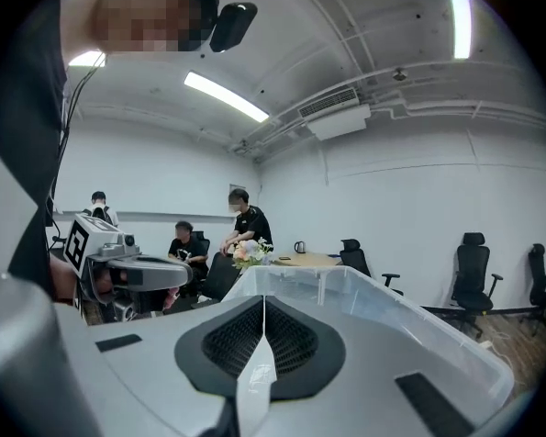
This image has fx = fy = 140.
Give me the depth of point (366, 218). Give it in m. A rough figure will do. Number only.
2.0
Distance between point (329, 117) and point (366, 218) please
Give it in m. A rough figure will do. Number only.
1.6
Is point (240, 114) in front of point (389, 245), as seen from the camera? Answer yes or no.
no
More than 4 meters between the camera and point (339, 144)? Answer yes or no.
no
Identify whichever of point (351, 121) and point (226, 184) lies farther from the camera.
point (226, 184)
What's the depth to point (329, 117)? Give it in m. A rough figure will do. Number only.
1.8
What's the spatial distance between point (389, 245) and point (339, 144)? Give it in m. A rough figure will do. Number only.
1.9
